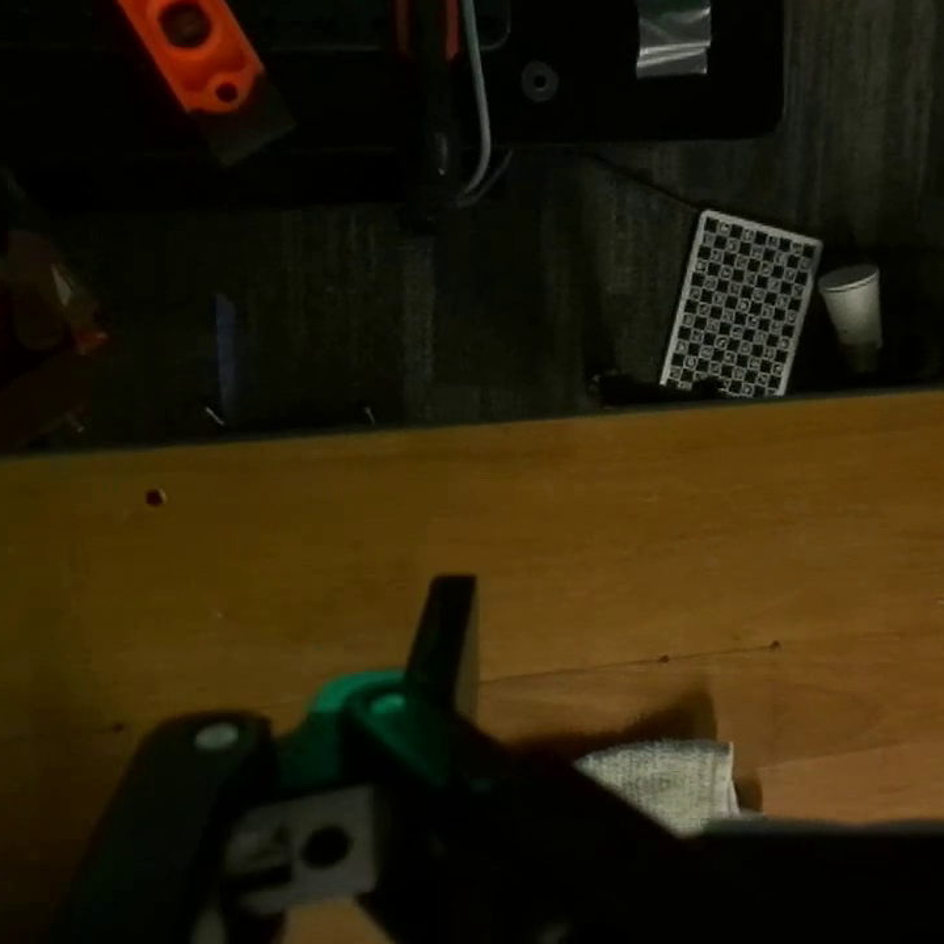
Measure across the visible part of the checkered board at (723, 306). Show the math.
True size ≈ 19.4 cm
Edge pixels: (681, 296), (801, 326)
Size in the image = sqrt((801 - 681)^2 + (326 - 296)^2) = 124 px
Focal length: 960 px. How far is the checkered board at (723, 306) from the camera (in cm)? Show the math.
Distance from the camera = focal length * true size / size in the image = 960 * 19.4 / 124 = 150.2 cm
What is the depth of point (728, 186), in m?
1.402
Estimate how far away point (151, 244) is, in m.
1.242
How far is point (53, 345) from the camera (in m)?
1.140
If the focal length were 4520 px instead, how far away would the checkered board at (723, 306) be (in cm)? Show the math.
Distance from the camera = focal length * true size / size in the image = 4520 * 19.4 / 124 = 707.2 cm
